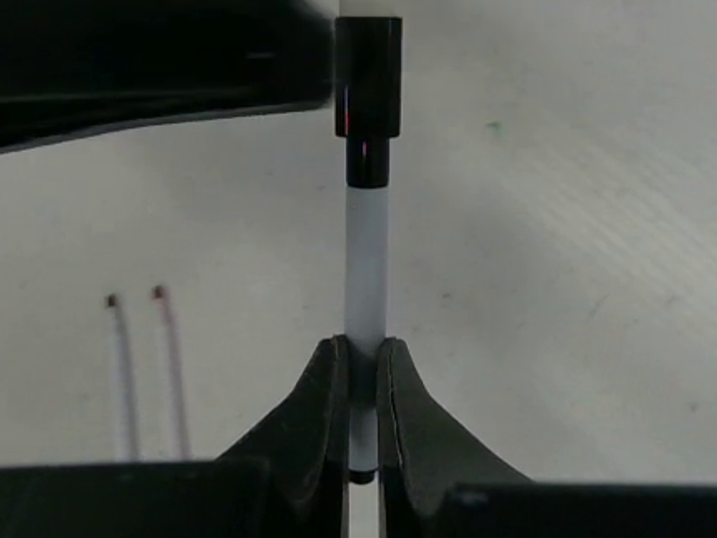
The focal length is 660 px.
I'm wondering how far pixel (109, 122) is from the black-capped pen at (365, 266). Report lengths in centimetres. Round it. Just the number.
6
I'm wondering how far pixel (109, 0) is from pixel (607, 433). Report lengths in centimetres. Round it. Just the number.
24
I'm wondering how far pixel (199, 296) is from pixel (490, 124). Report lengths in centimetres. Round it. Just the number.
15
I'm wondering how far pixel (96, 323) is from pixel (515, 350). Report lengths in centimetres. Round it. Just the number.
19
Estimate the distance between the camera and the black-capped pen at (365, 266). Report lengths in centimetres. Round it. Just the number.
14
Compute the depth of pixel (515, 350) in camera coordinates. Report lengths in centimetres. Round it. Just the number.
26
